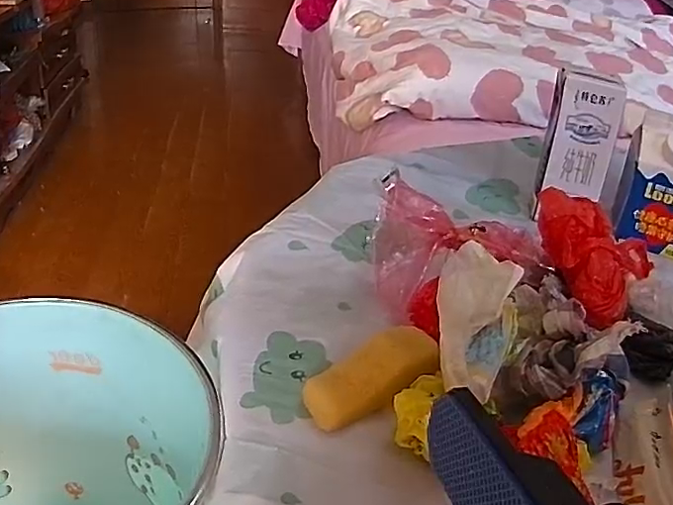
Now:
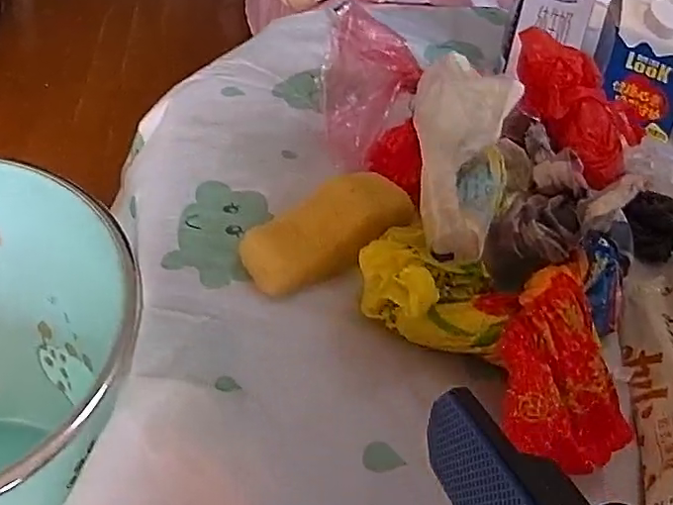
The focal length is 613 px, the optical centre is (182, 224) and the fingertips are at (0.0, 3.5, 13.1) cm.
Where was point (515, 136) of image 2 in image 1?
[533, 283]
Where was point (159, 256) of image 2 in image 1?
[238, 397]
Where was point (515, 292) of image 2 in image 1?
[516, 425]
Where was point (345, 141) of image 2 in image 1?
[391, 293]
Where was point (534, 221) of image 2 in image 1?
[538, 365]
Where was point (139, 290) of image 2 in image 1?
[221, 423]
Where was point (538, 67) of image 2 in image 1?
[554, 224]
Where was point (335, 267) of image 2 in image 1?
[376, 407]
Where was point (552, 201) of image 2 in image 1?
[557, 345]
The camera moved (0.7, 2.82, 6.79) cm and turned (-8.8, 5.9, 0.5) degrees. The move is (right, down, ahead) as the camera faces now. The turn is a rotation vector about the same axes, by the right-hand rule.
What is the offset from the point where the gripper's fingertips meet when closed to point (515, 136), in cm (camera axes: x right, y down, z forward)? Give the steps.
In image 1: (533, 283)
Lens distortion: too large to triangulate
Estimated depth ≈ 26.6 cm
Right of the camera ≈ 16.2 cm
Down from the camera ≈ -4.3 cm
Offset = (right, down, depth) − fingertips = (16.2, -4.3, 26.6) − (0.0, 3.5, 13.1) = (16.2, -7.8, 13.5) cm
Between the fingers? no
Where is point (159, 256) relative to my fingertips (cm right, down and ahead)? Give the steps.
In image 1: (238, 397)
Lens distortion: too large to triangulate
Estimated depth ≈ 25.0 cm
Right of the camera = (x − centre x) × depth / focal length = (159 − 182) × 25.0 / 613 = -0.9 cm
Down from the camera = (y − centre y) × depth / focal length = (256 − 224) × 25.0 / 613 = 1.3 cm
Offset = (right, down, depth) − fingertips = (-0.9, 1.3, 25.0) − (0.0, 3.5, 13.1) = (-0.9, -2.2, 11.9) cm
Between the fingers? no
